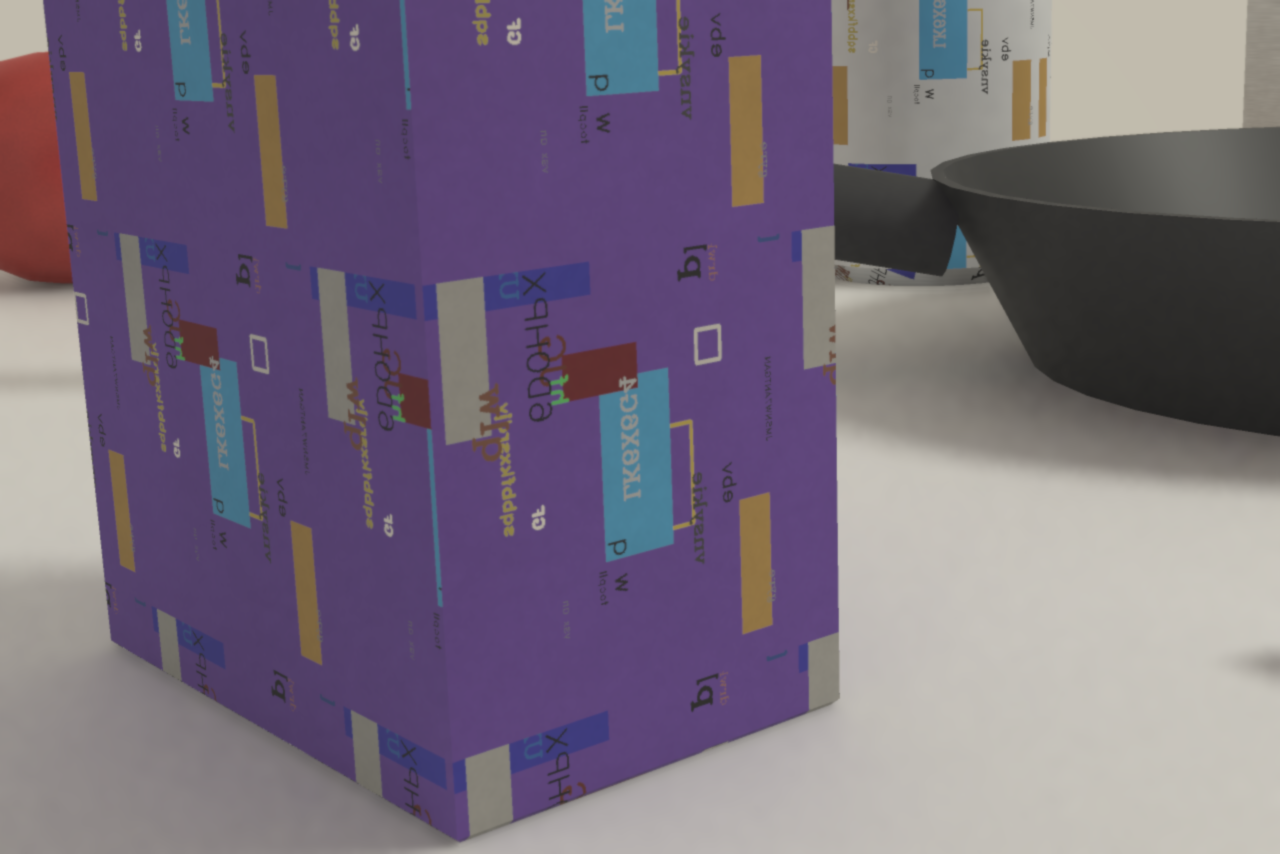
Query: How far does the surface at (927, 162) lie from the point of view of this shot? Answer in a sentence.
Result: The distance between the lens and the surface at (927, 162) is 0.542 m.
Query: Check whether the distance from the camera to the surface at (98, 617) is below 0.2 m. True or false?
Result: false
Query: Looking at this photo, what's the depth of the surface at (314, 711)? Answer in a sentence.
Result: Seen from the camera, the surface at (314, 711) lies at a depth of 0.217 m.
Query: Please identify which of the surface at (897, 494) and the surface at (634, 471) is nearest the camera. Answer in a sentence.
Result: Comparing the surface at (897, 494) and the surface at (634, 471), the smaller distance from the camera belongs to the surface at (634, 471).
Query: For this image, determine the depth of the surface at (617, 675). Answer in a sentence.
Result: The surface at (617, 675) lies at roughly 0.207 m from the camera.
Query: Camera distance of the surface at (327, 99)? Answer in a sentence.
Result: From the lens, the surface at (327, 99) is about 0.190 m away.
Query: Length of the straight line joining the surface at (634, 471) and the surface at (314, 711)? Reply in plain English.
Result: Straight-line distance, the surface at (634, 471) to the surface at (314, 711): 0.049 m.
